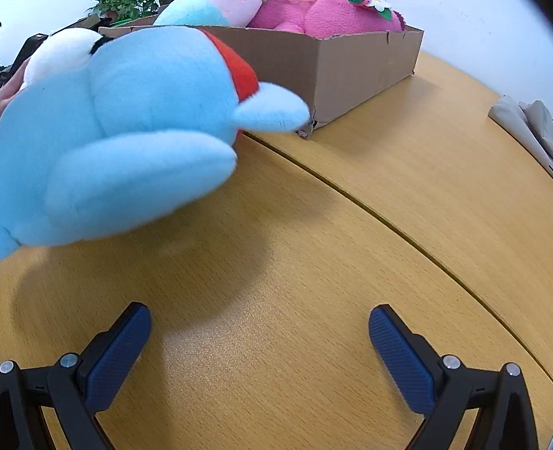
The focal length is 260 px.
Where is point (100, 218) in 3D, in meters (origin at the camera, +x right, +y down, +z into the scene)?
(-0.065, -0.003, 0.081)

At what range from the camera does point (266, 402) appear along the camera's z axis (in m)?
0.089

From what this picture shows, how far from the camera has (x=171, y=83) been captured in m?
0.078

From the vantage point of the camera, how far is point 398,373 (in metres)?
0.078

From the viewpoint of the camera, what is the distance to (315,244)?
0.449ft

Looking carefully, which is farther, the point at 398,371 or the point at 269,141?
the point at 269,141

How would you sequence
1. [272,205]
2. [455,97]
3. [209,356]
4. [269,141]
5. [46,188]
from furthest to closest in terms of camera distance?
[455,97], [269,141], [272,205], [209,356], [46,188]

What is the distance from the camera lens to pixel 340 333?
0.355ft

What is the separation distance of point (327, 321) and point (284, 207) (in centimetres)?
6.9

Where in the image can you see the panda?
(63, 51)

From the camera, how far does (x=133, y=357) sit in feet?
0.269

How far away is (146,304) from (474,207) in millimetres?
235

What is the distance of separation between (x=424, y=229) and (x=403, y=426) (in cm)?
11.5

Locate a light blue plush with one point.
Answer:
(122, 135)

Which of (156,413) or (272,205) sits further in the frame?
(272,205)

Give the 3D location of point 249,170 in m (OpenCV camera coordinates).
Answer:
(-0.018, -0.036, 0.169)

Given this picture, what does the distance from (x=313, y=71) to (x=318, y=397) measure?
0.185 meters

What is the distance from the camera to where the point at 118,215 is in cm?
8.4

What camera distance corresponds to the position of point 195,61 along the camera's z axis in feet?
0.266
